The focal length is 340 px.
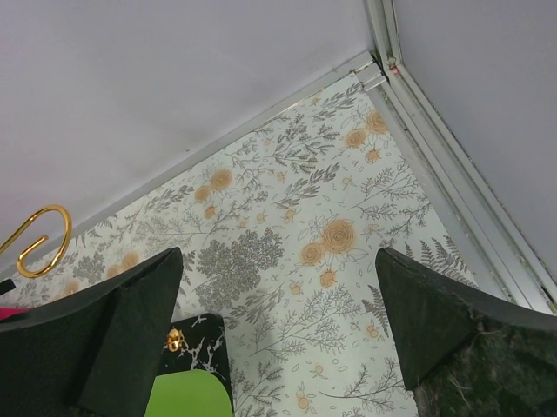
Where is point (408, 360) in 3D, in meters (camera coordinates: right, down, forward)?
(0.043, 0.050, 0.114)

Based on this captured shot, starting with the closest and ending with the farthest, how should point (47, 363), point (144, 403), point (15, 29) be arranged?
point (47, 363) < point (144, 403) < point (15, 29)

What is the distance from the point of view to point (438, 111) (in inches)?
18.80

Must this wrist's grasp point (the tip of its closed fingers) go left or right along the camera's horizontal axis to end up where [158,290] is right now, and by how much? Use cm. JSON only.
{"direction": "left", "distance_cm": 4.3}

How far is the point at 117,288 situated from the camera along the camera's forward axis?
0.315ft

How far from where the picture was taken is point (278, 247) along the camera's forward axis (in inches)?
18.60

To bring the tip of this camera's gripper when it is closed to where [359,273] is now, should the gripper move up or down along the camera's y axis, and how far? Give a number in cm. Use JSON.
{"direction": "down", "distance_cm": 5.6}

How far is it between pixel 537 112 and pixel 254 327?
1.245 ft

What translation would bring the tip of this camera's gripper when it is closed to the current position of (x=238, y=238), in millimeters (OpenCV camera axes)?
(-64, 20, 355)

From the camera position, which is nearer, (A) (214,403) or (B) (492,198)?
(A) (214,403)

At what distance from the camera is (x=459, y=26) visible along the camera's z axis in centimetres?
30.8

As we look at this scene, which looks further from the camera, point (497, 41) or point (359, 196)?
point (359, 196)

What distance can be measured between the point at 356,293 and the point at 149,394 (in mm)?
327

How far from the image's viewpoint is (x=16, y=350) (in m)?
0.057

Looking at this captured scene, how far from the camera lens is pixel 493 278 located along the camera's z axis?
14.64 inches

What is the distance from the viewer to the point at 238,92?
1.732ft

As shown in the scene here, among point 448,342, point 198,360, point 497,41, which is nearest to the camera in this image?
point 448,342

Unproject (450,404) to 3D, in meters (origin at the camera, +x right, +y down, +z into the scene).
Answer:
(0.043, 0.049, 0.086)

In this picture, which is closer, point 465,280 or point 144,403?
point 144,403

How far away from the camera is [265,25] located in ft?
1.458

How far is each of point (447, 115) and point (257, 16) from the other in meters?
0.282

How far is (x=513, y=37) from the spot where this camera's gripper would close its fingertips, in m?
0.243

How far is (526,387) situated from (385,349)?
0.346 metres

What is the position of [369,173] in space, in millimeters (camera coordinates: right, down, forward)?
(116, -52, 450)

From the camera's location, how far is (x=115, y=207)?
644 millimetres

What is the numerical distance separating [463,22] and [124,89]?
1.344 ft

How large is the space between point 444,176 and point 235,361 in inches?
14.22
